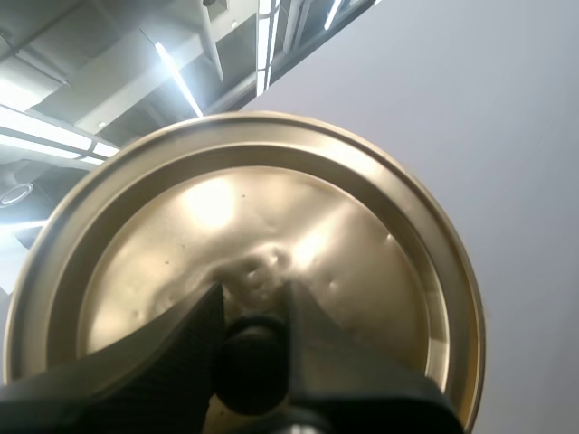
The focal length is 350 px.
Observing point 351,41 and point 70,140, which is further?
point 70,140

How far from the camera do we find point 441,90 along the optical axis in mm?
435

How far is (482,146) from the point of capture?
1.460 feet

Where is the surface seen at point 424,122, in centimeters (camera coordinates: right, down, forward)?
(15.9, -11.6, 43.4)

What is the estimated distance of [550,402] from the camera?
18.95 inches

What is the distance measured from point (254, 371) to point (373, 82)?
39.1 cm

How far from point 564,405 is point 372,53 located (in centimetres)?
54.2

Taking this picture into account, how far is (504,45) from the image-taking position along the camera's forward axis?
0.443 meters

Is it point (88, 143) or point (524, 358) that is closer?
point (524, 358)

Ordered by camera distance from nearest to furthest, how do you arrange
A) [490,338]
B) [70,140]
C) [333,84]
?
[333,84] < [490,338] < [70,140]

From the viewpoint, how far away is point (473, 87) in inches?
17.37

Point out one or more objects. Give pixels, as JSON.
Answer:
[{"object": "gold lid", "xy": [271, 217]}]

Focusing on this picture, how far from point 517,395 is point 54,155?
2.695ft

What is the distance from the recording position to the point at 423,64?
0.432m

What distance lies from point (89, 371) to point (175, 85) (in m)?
0.765

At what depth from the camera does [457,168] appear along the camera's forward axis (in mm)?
442

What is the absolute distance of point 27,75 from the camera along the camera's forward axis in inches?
27.86

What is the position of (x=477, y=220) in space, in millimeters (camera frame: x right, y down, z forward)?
(233, 5, 450)
